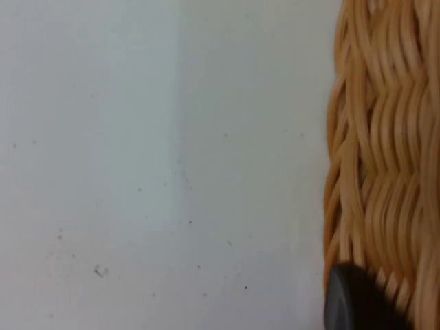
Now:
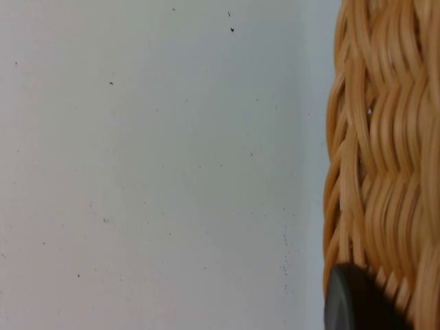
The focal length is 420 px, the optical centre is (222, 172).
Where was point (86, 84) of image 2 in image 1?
out of view
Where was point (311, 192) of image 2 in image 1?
out of view
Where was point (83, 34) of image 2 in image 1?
out of view
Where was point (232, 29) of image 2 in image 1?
out of view
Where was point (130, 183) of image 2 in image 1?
[151, 185]
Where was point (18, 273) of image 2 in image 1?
out of view
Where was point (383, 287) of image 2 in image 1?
on the gripper
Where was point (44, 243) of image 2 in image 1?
out of view
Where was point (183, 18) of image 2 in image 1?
out of view
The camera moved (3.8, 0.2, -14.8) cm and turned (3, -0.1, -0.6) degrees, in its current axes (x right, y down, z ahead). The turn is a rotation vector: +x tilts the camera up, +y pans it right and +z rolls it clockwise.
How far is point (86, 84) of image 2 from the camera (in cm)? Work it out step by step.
In image 1: out of view, so can't triangulate
Depth ~ 25.2 cm
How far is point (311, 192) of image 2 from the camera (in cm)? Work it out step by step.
In image 1: out of view, so can't triangulate
Depth ~ 32.7 cm
